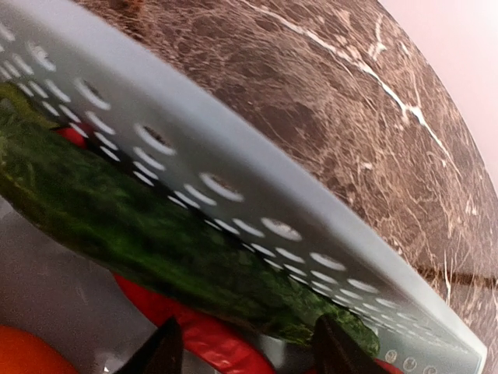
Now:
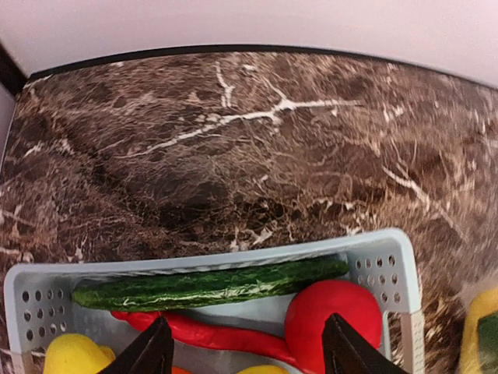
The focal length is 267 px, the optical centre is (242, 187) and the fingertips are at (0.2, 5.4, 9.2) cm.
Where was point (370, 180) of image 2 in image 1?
[433, 256]
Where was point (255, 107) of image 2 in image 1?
[395, 86]
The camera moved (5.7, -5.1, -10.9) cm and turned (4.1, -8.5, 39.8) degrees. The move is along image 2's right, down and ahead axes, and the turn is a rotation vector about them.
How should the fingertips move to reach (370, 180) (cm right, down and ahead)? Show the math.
In image 1: (433, 256)
Lens distortion: too large to triangulate
Estimated depth: about 27.0 cm
Right of the camera: about 14.1 cm
Down from the camera: about -0.8 cm
From the fingertips = (right, down, depth) - fingertips = (14.1, -0.8, 27.0) - (0.2, 5.4, 9.2) = (13.9, -6.2, 17.8) cm
If I closed now, would that point be between the fingertips? no
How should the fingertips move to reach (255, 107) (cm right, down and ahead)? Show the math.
In image 1: (395, 86)
Lens distortion: too large to triangulate
Estimated depth: about 28.3 cm
Right of the camera: about 1.4 cm
Down from the camera: about -8.8 cm
From the fingertips = (right, down, depth) - fingertips = (1.4, -8.8, 28.3) - (0.2, 5.4, 9.2) = (1.2, -14.2, 19.1) cm
If I closed now, would that point be between the fingertips? no
